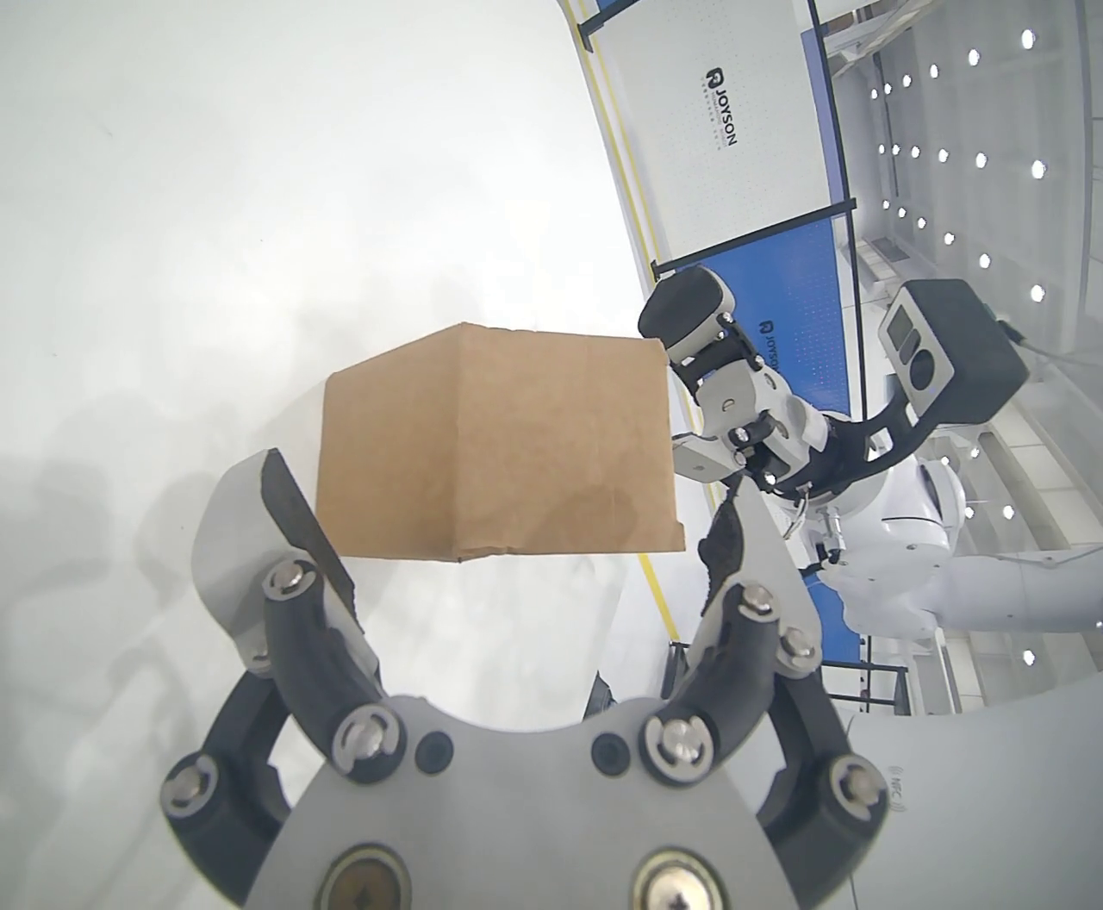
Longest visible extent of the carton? 5.7 in.
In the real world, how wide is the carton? 3.0 in.
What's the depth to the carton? 5.4 in.
